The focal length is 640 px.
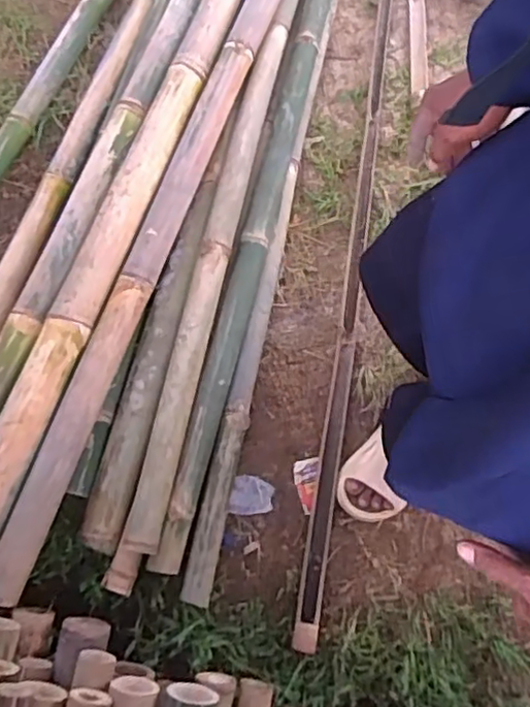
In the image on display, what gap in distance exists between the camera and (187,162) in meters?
1.14

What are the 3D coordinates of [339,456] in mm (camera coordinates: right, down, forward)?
(134, 177, 1200)

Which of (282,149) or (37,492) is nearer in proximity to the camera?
(37,492)

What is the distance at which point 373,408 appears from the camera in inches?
47.34

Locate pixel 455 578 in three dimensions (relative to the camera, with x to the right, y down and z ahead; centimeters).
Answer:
(32.0, 36.8, 116.1)

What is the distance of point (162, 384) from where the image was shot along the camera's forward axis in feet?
3.57

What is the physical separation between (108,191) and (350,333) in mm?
530

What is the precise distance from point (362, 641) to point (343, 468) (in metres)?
0.26

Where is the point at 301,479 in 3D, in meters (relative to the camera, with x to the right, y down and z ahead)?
(0.064, 0.212, 1.180)

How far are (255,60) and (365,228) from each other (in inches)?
16.23

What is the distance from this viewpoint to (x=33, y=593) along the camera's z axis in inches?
40.59

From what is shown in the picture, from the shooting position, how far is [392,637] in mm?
1117

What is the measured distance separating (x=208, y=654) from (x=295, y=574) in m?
0.18

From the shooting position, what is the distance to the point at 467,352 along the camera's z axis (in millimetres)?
462

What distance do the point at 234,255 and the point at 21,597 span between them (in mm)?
623

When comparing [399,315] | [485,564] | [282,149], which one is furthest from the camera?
[282,149]

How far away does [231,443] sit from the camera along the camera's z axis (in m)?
1.12

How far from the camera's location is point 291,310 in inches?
49.79

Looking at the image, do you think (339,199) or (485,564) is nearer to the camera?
(485,564)

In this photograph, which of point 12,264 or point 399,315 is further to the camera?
point 12,264

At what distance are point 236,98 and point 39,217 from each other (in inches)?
17.06

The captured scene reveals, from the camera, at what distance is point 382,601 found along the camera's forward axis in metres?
1.14

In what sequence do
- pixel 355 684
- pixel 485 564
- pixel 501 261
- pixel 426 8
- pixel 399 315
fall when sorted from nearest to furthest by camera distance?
pixel 501 261 → pixel 485 564 → pixel 399 315 → pixel 355 684 → pixel 426 8
